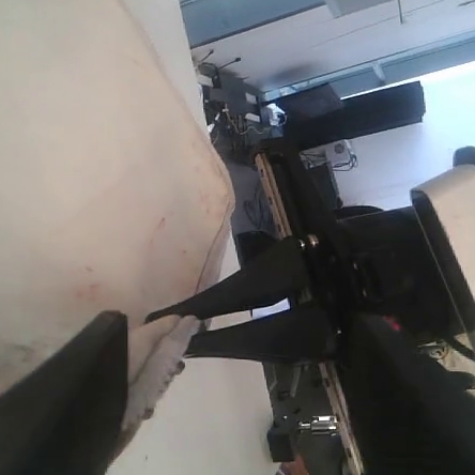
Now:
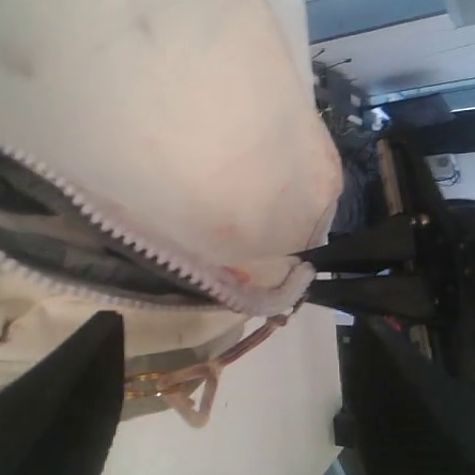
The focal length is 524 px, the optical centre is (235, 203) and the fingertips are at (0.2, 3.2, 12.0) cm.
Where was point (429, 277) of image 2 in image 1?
[326, 306]
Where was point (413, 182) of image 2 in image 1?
[298, 197]
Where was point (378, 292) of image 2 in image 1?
[276, 333]
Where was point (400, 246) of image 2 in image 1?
[293, 274]
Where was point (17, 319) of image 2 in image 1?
out of view
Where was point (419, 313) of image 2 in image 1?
[323, 349]
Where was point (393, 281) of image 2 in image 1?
[291, 317]
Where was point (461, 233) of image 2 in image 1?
[353, 250]
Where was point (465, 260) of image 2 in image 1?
[361, 280]
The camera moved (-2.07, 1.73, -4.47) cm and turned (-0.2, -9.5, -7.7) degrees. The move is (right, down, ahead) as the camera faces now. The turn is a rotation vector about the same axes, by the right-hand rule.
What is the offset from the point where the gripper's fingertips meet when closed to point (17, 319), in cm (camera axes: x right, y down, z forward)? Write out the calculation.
Same point in image 1: out of view, so can't triangulate
Depth by eye ≈ 20.5 cm
Right of the camera = (x - centre x) × depth / focal length = (17 - 235) × 20.5 / 524 = -8.5 cm
Down from the camera = (y - centre y) × depth / focal length = (319 - 203) × 20.5 / 524 = 4.5 cm
Offset = (right, down, depth) - fingertips = (-8.5, 4.5, 20.5) - (0.2, 3.2, 12.0) = (-8.7, 1.3, 8.5) cm
Between the fingers? no
